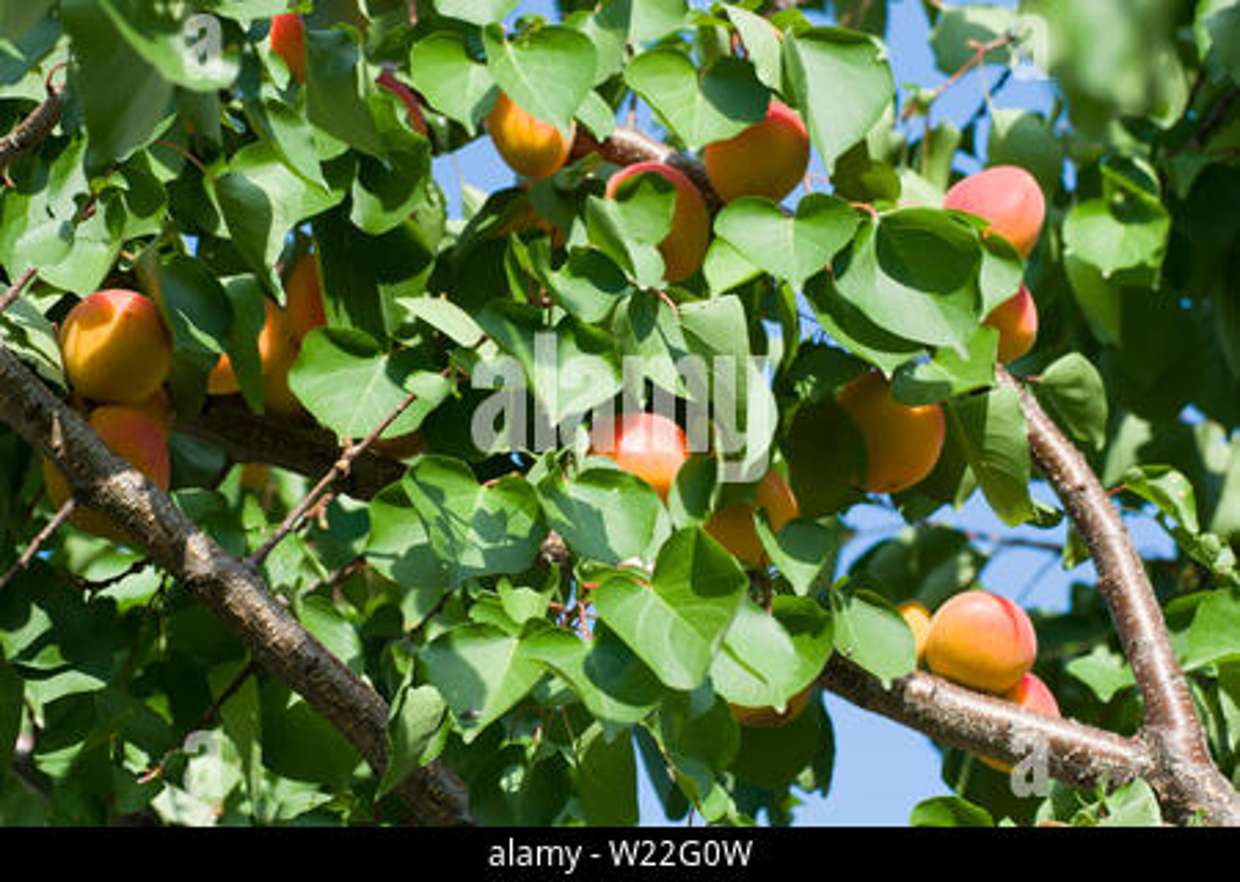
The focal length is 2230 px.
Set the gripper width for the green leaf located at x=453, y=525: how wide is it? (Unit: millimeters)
62

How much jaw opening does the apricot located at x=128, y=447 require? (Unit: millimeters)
42

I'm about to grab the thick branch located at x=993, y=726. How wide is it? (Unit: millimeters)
24

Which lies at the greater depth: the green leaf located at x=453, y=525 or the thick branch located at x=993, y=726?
thick branch

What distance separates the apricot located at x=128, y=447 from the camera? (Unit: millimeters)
908

